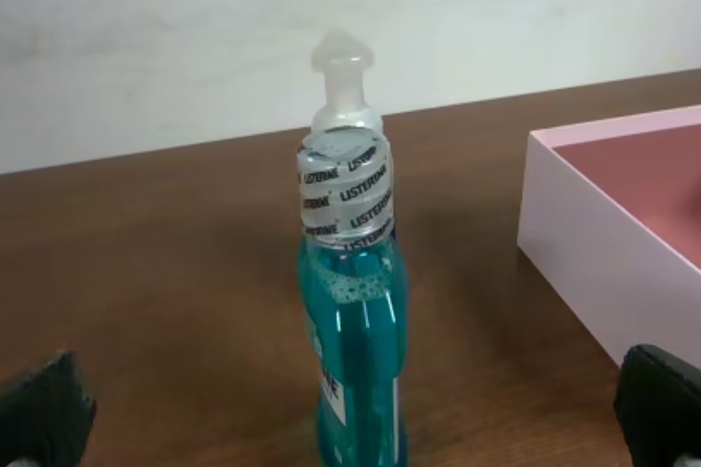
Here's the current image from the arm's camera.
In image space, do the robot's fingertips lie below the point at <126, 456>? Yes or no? No
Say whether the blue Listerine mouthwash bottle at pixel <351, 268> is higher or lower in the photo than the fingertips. Higher
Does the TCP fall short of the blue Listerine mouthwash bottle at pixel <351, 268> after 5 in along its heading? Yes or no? No
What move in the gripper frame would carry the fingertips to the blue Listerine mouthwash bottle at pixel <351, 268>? Left by 0.1 in / down by 1.4 in / forward by 3.3 in
